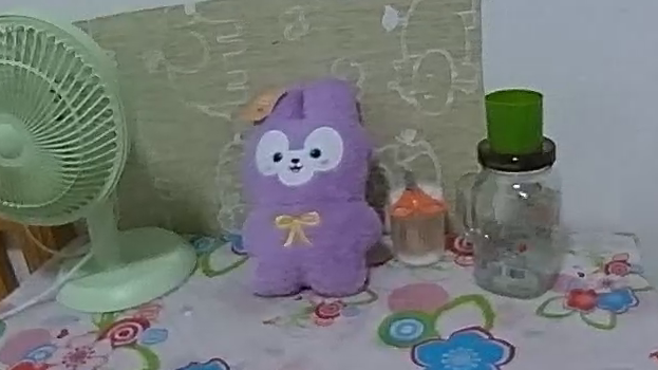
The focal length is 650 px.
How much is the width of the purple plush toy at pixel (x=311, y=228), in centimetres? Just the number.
12
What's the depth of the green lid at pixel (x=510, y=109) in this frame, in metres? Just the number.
0.54
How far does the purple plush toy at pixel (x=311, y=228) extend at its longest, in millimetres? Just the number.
220
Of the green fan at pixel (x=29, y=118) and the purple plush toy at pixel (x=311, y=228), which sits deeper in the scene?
purple plush toy
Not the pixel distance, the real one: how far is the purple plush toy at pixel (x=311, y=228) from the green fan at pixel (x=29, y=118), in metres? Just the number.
0.29
